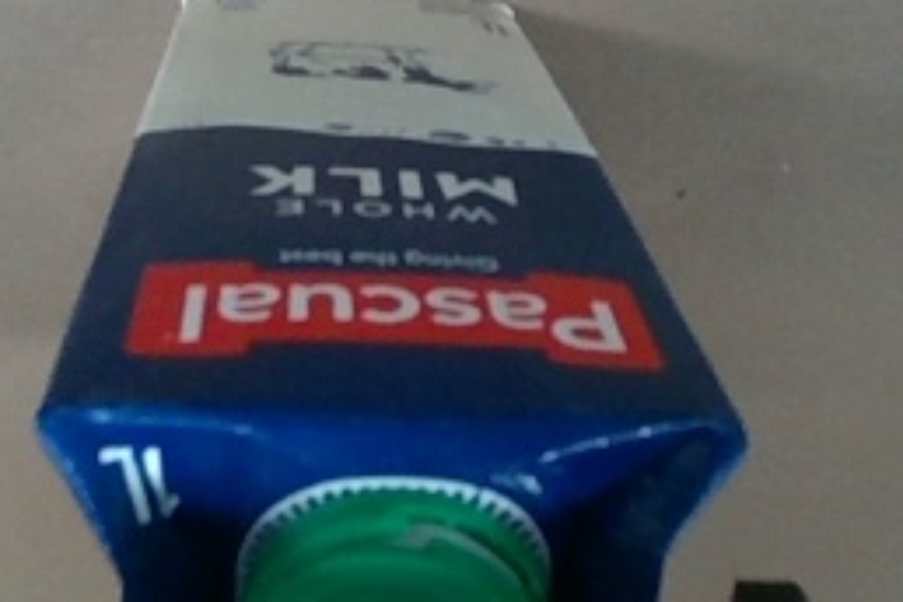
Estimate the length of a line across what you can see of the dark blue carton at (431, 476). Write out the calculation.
Physical size ≈ 6.5 cm
Edges: (68, 476), (719, 476)
Size in pixels = 719 - 68 = 651 px
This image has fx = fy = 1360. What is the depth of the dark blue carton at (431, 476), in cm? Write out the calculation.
Depth = focal length × physical size / size in pixels = 1360 × 6.5 / 651 = 13.6 cm
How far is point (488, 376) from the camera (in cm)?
14.2
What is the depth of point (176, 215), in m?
0.173
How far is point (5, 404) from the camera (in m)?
0.338
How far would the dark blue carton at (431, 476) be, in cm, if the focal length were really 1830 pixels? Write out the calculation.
Depth = focal length × physical size / size in pixels = 1830 × 6.5 / 651 = 18.3 cm
